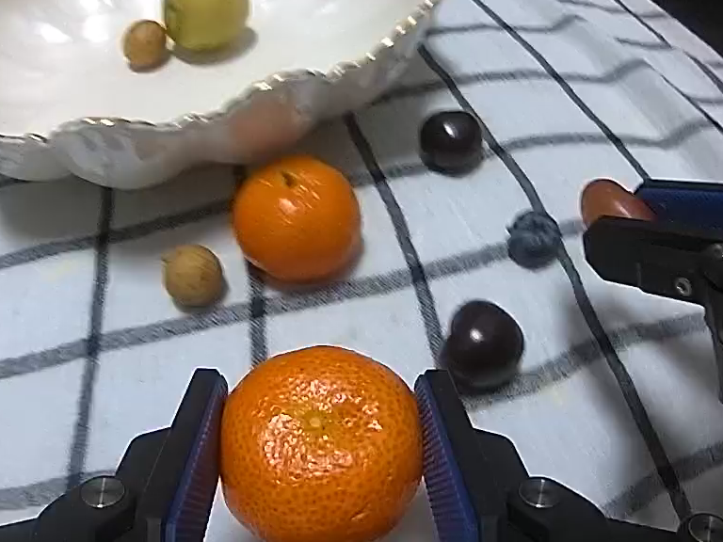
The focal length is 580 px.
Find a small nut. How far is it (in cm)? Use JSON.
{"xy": [193, 274], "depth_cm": 19.8}
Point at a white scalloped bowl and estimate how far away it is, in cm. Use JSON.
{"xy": [25, 74], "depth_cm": 29.8}
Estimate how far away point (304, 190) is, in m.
0.198
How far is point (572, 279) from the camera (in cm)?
20.7
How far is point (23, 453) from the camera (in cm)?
16.9
